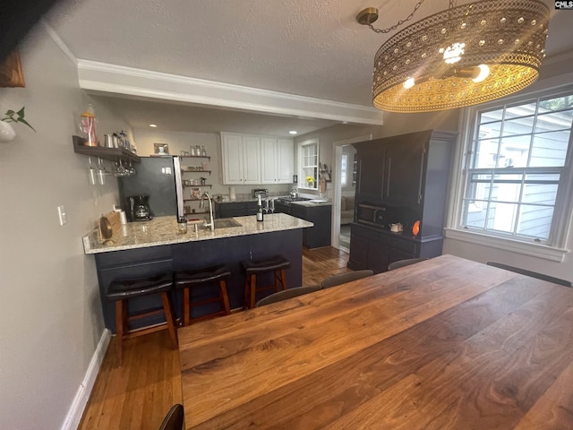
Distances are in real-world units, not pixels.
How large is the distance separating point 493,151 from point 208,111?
355cm

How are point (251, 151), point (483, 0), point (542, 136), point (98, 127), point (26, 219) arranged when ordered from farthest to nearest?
point (251, 151) > point (98, 127) > point (542, 136) > point (26, 219) > point (483, 0)

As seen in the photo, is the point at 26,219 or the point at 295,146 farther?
the point at 295,146

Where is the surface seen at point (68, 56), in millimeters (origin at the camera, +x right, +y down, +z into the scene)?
(-1667, -1208, 1795)

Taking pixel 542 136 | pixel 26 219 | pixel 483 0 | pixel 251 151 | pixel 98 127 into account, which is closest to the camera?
pixel 483 0

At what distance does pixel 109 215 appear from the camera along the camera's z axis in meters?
2.21

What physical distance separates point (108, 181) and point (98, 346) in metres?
1.64

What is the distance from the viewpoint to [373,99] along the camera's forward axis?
1.19 metres

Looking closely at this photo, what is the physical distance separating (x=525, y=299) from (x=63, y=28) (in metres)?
3.21

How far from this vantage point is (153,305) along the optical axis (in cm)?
218

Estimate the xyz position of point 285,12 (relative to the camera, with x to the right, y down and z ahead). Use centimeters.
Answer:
(-1, -123, 142)

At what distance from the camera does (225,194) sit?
5.66 meters

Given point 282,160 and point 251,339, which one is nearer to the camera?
point 251,339

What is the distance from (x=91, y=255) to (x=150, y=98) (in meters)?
1.52

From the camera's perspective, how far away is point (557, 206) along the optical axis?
6.55ft

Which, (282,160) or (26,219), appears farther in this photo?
(282,160)

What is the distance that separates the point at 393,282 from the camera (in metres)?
1.45

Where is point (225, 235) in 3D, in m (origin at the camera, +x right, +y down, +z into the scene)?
(-0.56, 0.19, 2.16)

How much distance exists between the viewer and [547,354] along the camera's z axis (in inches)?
34.5

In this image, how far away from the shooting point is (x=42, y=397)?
1.12m

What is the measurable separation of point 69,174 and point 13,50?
869 millimetres

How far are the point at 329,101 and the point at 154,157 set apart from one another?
2441mm

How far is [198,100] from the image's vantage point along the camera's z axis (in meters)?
2.40
